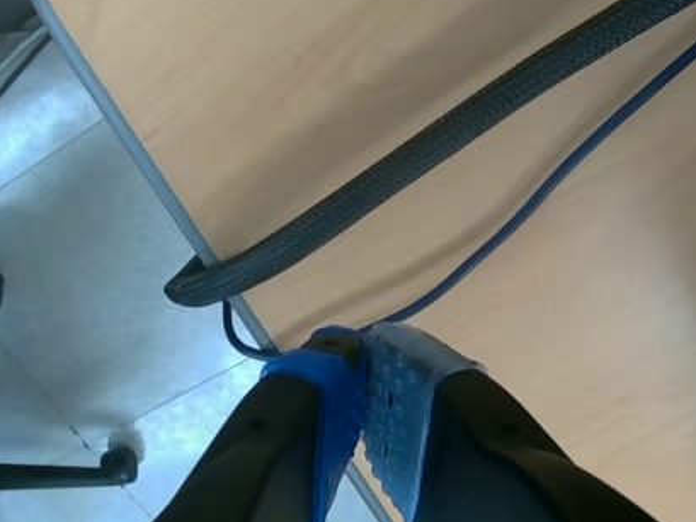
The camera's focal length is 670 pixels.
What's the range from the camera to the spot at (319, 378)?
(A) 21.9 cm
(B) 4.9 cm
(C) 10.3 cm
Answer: (C)
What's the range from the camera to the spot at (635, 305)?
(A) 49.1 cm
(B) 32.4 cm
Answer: (B)
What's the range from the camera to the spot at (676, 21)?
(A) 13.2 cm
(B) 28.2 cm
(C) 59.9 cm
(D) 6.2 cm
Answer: (B)
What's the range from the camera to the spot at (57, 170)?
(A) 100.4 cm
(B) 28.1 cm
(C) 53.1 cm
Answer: (A)
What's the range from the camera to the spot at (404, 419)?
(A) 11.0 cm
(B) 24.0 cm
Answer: (A)
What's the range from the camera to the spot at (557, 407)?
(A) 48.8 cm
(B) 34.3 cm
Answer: (B)
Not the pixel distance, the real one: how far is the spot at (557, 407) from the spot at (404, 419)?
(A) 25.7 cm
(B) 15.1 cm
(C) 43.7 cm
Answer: (A)
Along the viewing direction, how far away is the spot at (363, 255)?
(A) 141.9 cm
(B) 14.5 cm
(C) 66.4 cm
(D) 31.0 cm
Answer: (D)
